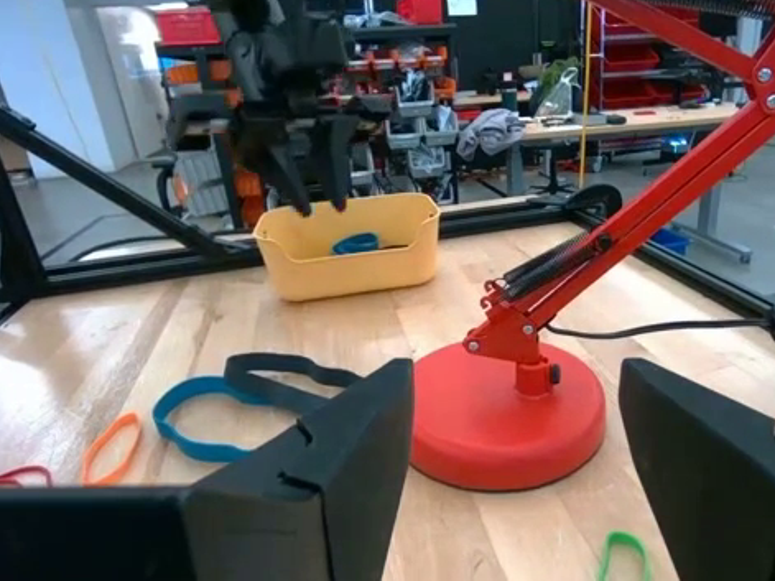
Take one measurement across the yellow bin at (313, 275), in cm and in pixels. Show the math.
True size ~ 18.4 cm
Opposite edges: (263, 257), (436, 236)
Apparent size = sqrt((436 - 263)**2 + (257 - 236)**2) = 174 px
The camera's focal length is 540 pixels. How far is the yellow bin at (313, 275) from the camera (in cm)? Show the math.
Depth = focal length * true size / apparent size = 540 * 18.4 / 174 = 57.1 cm
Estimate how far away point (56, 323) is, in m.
0.58
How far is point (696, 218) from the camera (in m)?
3.18
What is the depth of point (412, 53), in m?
2.09
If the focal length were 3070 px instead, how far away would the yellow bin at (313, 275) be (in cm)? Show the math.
Depth = focal length * true size / apparent size = 3070 * 18.4 / 174 = 324.6 cm
